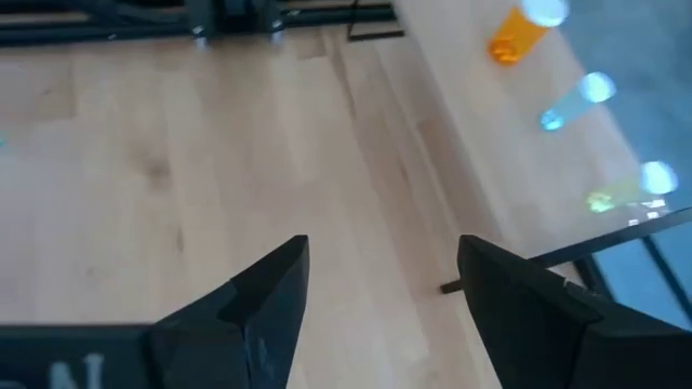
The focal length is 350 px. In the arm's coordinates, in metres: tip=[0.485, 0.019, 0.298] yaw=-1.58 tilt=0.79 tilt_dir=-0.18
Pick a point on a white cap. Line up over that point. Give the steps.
White cap: at (660, 177)
Spot straight below the gripper: (306, 319)
Gap right in the image ≈ 0.270 m
Gap up in the image ≈ 0.100 m
Image right, in the arm's axes = (cos(yaw), sin(yaw)) = (cos(-1.58), sin(-1.58)) = (-0.009, -1.000)
Image up, in the arm's axes = (-sin(yaw), cos(yaw)) = (1.000, -0.009)
Move = gap right * image right + gap up * image up = 0.270 * (-0.009, -1.000) + 0.100 * (1.000, -0.009) = (0.098, -0.271) m
Goal = tip + move = (0.485, 0.019) + (0.098, -0.271) = (0.583, -0.252) m
Distance to move = sqrt(0.098^2 + (-0.271)^2) = 0.288 m
Lined up before moving (within 0.02 m)? 0.288 >= 0.02, so no
